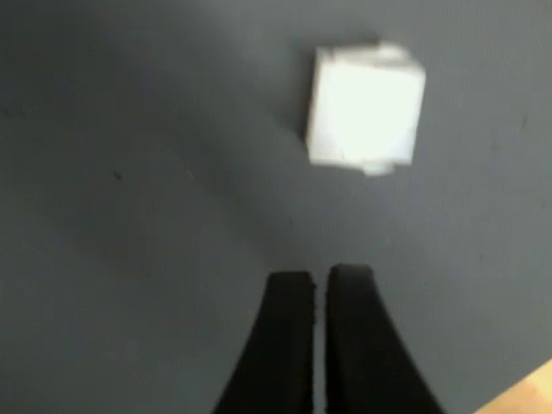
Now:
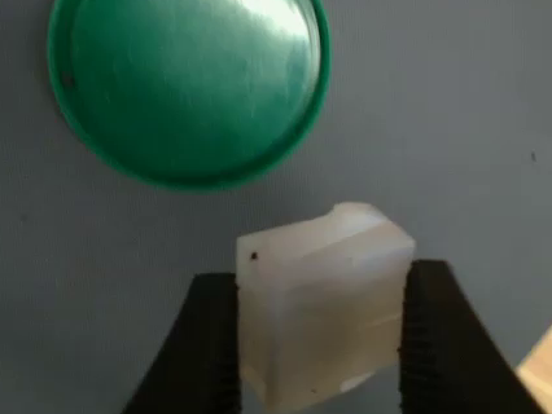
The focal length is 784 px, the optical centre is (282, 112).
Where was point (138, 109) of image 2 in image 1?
out of view
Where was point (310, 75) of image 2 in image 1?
out of view
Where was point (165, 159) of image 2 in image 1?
out of view
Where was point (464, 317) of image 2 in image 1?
on the gripper
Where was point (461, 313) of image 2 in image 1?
on the gripper
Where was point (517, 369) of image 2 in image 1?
out of view
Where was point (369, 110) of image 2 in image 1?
out of view
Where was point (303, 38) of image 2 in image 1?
out of view
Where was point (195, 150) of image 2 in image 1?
out of view
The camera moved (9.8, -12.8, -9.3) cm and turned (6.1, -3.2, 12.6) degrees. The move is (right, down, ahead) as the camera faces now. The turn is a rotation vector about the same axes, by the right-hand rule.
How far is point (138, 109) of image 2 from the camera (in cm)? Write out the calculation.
Same point in image 1: out of view, so can't triangulate
Depth by eye ≈ 25.2 cm
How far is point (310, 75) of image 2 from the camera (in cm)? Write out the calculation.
Same point in image 1: out of view, so can't triangulate
Depth by eye ≈ 25.5 cm
